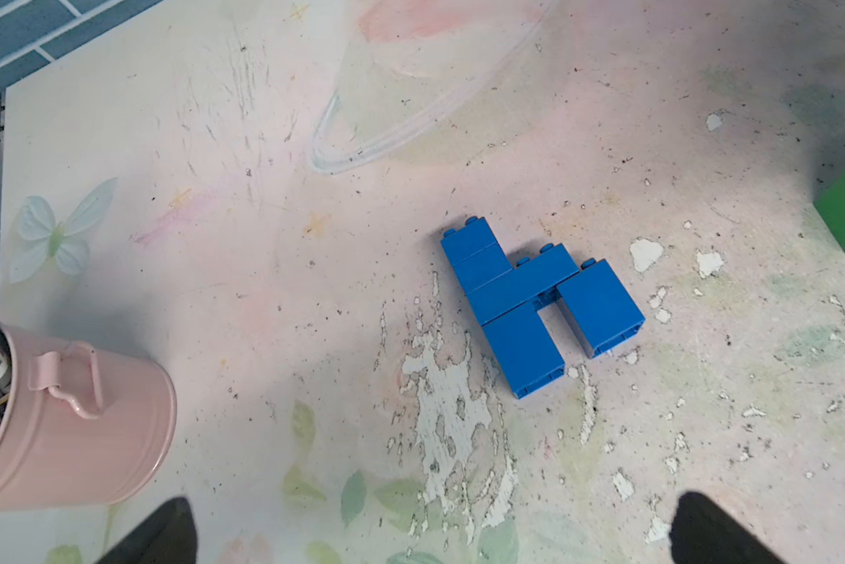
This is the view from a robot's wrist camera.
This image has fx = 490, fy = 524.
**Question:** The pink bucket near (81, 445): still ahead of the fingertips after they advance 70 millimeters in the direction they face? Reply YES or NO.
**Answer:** YES.

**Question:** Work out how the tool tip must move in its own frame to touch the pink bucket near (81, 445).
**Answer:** Left 196 millimeters, down 137 millimeters, forward 128 millimeters.

